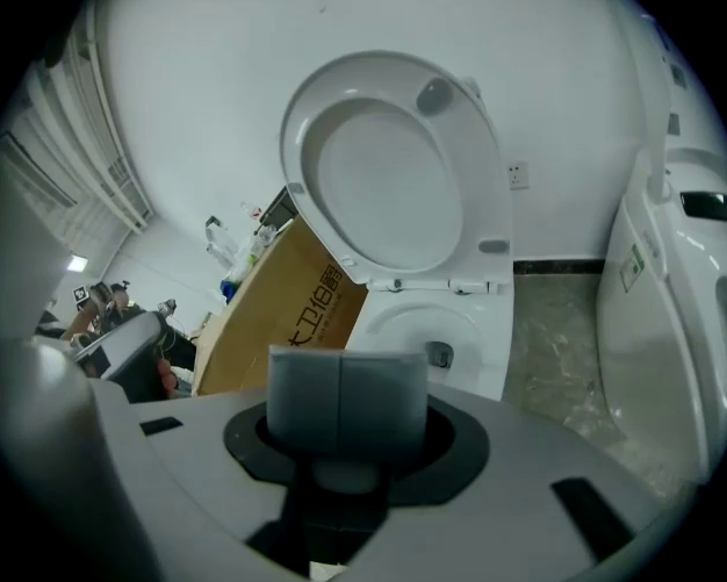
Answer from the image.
Prompt: what is distance between point (286, 198) and point (227, 350)
Measure in cm. Tell me briefly.
Response: It comes to 47.1 cm.

Prompt: how far away is point (296, 163) from point (297, 357)
Measure in cm. Tell me briefly.
Response: Straight line: 31.1 cm.

Prompt: Pick the nearer of point (286, 198) and point (297, 357). Tell me briefly.
Response: Point (297, 357), I think.

Prompt: How far into the scene is point (227, 350), counting from the camera in cm? Tell me briefly.
Response: Roughly 37.7 cm from the viewpoint.

